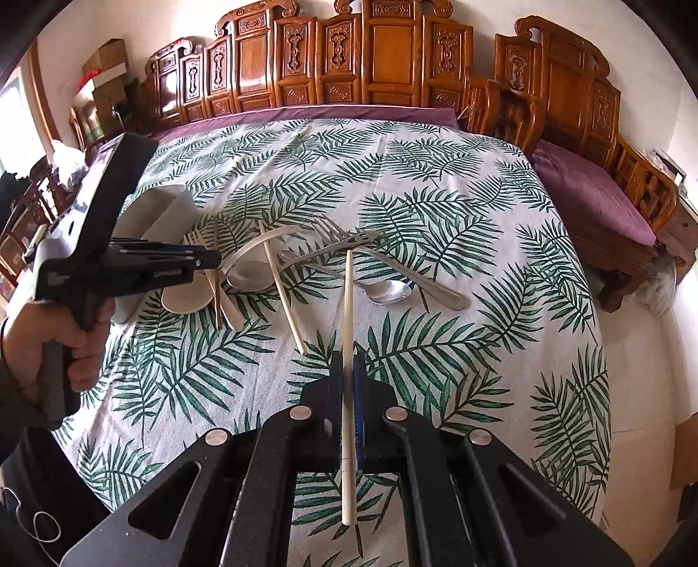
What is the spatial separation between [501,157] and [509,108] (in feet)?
1.316

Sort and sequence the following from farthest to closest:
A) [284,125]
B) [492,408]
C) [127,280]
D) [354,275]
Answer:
[284,125] > [354,275] > [492,408] > [127,280]

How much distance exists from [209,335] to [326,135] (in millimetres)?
452

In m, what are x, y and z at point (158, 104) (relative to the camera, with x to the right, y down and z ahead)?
(-1.297, -1.303, 1.135)

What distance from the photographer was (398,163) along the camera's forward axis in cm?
39.1

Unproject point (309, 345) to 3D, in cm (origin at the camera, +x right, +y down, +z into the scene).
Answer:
(-3.1, 4.2, 21.8)

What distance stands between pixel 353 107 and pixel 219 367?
3.657ft

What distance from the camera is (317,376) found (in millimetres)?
203

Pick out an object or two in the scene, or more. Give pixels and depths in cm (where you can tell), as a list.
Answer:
- metal spoon (388, 289): 24.7 cm
- light wooden chopstick (347, 305)

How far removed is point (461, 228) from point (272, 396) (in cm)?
27.0

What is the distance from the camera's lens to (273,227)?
0.310m

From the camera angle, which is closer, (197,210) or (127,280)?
(127,280)

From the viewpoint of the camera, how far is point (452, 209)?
31.6cm

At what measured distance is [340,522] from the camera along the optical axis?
5.20 inches

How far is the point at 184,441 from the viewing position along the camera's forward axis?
0.550 feet

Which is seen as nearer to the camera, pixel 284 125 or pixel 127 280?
pixel 127 280

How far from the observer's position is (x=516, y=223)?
0.983ft

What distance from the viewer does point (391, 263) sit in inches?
10.04
